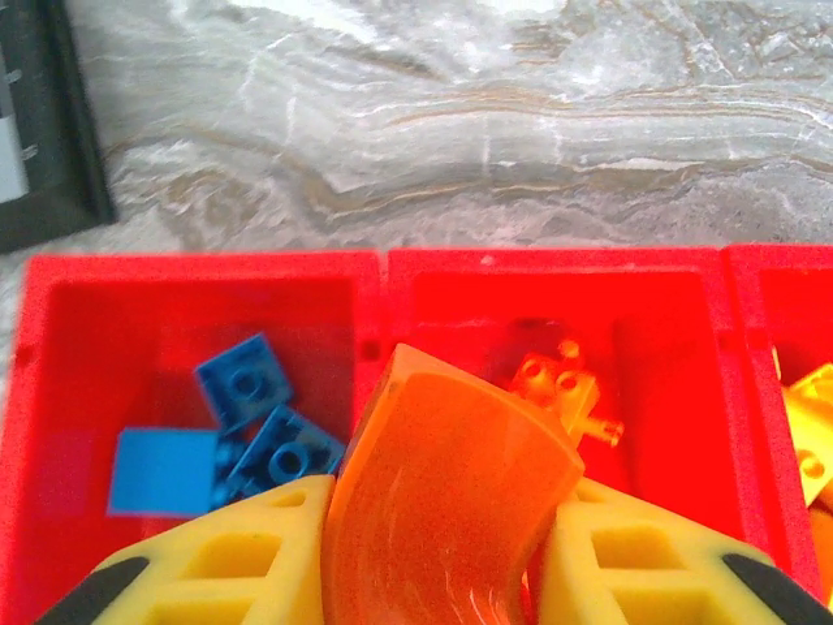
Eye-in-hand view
Which is the closer of the two, the blue brick at pixel x=169, y=472 or the orange lego at pixel x=458, y=472?
[A] the orange lego
[B] the blue brick
A
Does a 0.02 m opening suffice to grasp the blue brick at pixel x=169, y=472 across its width?
[A] No
[B] Yes
A
What's the distance from my viewpoint to the blue lego at pixel x=244, y=383?
[A] 0.219 m
[B] 0.563 m
[C] 0.351 m
A
Kindly provide the distance between the orange lego at pixel x=458, y=472 and the blue brick at pixel x=169, y=472.
[A] 0.236 m
[B] 0.168 m
B
